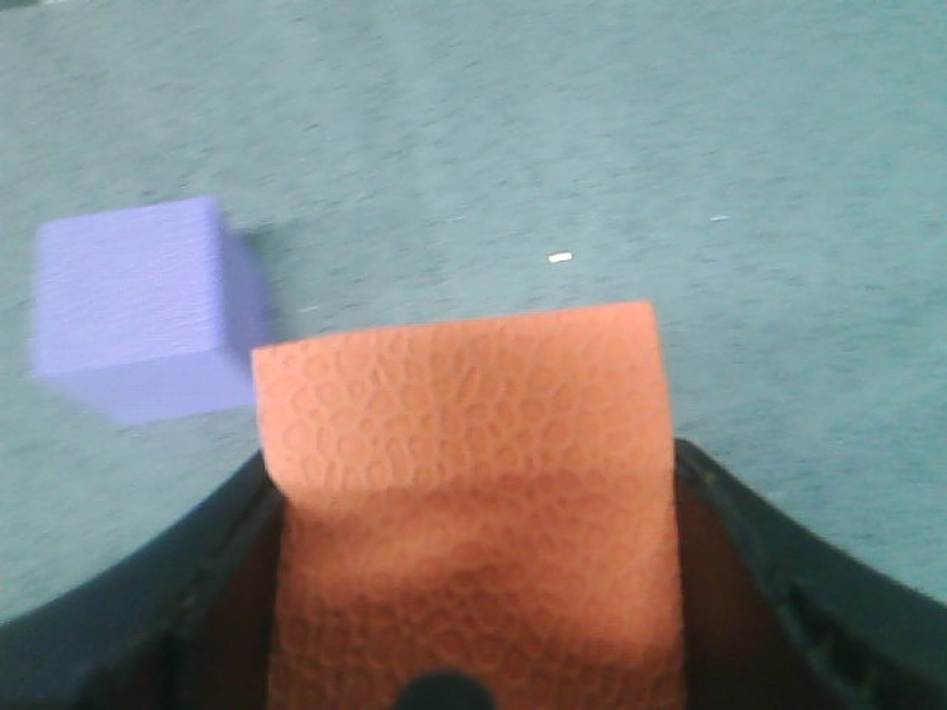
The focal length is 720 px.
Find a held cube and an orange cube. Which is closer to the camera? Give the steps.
Held cube: pixel (139, 309), depth: about 24.4 cm
Orange cube: pixel (466, 503), depth: about 9.9 cm
Compare the depths: 9.9 < 24.4
Answer: orange cube
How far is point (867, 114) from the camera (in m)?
0.333
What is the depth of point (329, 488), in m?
0.098
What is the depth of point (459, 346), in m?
0.102
